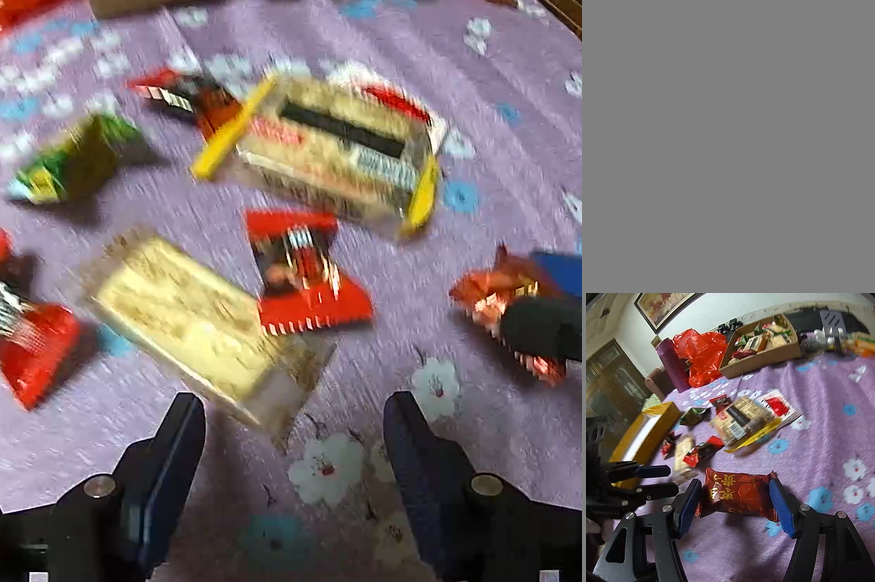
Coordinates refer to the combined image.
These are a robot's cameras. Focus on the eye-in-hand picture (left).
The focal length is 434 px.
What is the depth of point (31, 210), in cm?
15.7
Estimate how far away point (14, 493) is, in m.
0.11
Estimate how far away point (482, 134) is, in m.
0.23
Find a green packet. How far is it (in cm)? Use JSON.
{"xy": [70, 163], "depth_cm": 14.3}
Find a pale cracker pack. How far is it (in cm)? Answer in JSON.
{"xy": [204, 321], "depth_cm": 13.9}
